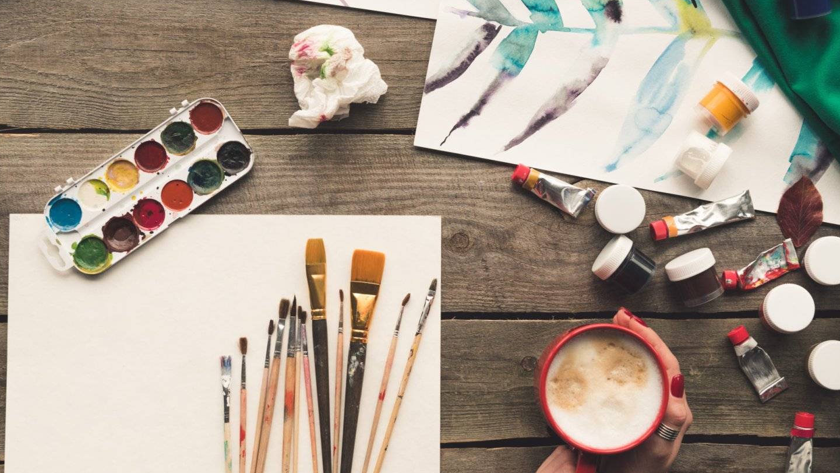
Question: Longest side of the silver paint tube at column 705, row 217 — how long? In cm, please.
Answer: About 7 cm

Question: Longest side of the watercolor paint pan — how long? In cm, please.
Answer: About 16 cm

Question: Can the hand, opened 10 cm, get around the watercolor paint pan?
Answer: Yes

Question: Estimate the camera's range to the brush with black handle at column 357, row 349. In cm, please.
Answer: About 59 cm

